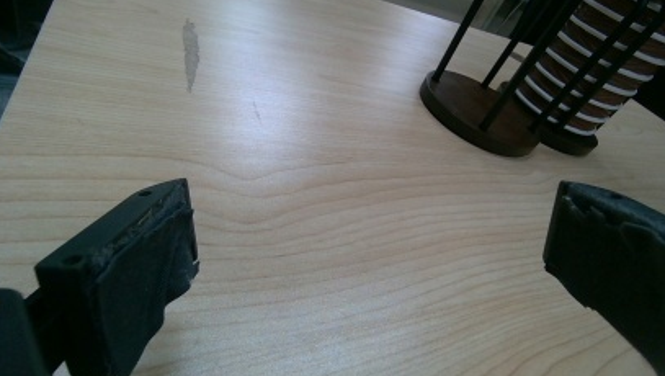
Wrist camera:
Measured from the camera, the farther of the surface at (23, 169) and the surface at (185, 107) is the surface at (185, 107).
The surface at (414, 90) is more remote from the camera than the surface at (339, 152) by 0.100 meters.
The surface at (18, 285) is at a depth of 0.103 meters.
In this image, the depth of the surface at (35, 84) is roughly 0.159 meters.
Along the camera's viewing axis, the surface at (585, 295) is 0.078 meters out.
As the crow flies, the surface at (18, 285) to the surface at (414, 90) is 0.279 meters.
